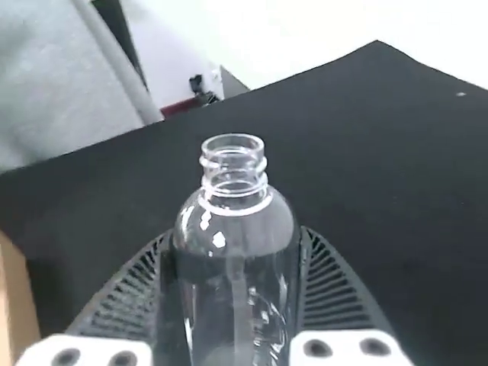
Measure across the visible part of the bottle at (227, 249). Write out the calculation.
Physical span ≈ 4.2 cm
Edges: (174, 249), (298, 249)
Span in the image = 298 − 174 = 124 px
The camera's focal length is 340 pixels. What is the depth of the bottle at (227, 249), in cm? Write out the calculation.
Depth = focal length × physical span / span in the image = 340 × 4.2 / 124 = 11.5 cm
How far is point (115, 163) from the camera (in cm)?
41.9
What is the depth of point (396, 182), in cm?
31.6
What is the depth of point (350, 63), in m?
0.477
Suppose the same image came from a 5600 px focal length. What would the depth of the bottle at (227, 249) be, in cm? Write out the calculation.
Depth = focal length × physical span / span in the image = 5600 × 4.2 / 124 = 189.7 cm
